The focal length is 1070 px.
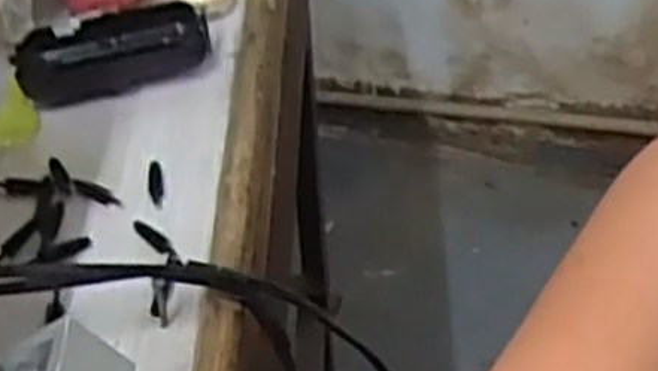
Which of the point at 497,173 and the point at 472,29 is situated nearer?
the point at 472,29

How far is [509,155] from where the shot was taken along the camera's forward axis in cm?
155.4

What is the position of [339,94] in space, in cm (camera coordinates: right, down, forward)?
(1.5, -13.4, 156.9)

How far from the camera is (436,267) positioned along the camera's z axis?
1465 millimetres

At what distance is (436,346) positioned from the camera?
1.36 metres

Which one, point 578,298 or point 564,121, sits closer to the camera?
point 578,298

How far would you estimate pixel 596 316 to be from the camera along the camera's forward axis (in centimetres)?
36.2

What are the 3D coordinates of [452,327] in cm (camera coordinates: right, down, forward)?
(16.0, 18.3, 138.1)

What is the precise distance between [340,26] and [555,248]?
423 mm

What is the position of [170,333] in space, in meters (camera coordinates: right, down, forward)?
(-0.072, 0.067, 0.490)

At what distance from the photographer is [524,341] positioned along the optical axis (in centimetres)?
36.3

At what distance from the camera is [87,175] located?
1.881ft

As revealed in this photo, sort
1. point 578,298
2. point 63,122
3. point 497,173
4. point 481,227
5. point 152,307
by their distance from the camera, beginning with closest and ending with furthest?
point 578,298, point 152,307, point 63,122, point 481,227, point 497,173

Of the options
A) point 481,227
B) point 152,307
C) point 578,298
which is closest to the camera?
point 578,298

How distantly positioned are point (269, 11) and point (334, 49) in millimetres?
854

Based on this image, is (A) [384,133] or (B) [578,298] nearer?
(B) [578,298]

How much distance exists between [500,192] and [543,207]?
6.8cm

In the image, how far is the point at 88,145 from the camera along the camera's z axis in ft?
1.93

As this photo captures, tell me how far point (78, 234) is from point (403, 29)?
994mm

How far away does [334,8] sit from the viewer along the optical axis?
1.45m

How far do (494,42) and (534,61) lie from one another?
62 mm

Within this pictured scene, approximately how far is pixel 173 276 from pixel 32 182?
13.3 centimetres

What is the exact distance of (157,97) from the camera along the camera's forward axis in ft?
2.01
